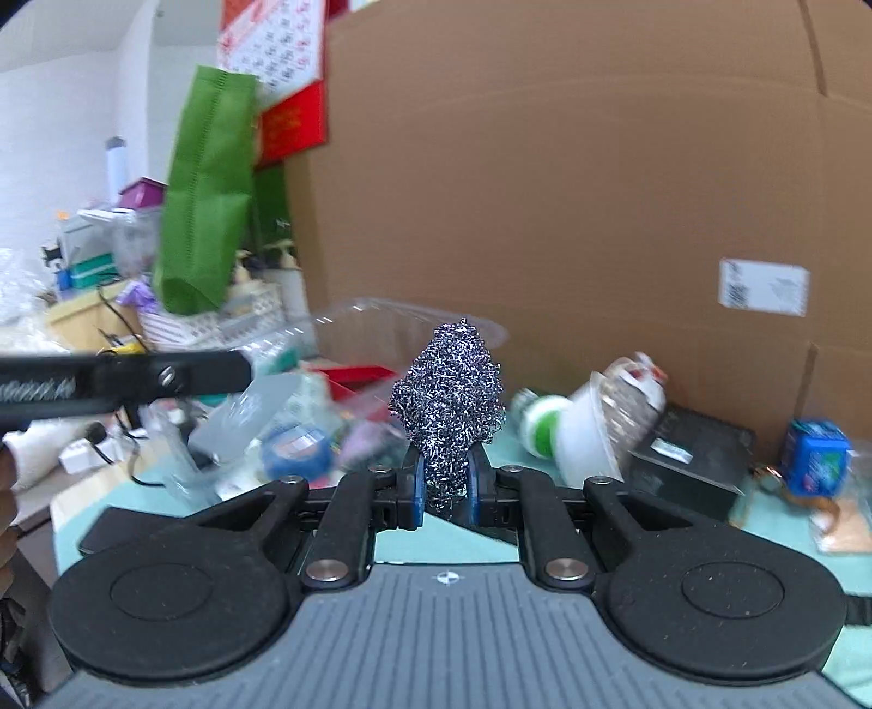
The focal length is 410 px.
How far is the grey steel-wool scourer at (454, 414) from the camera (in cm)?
15.2
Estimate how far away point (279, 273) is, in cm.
68.2
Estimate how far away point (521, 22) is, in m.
0.286
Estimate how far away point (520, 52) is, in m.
0.302
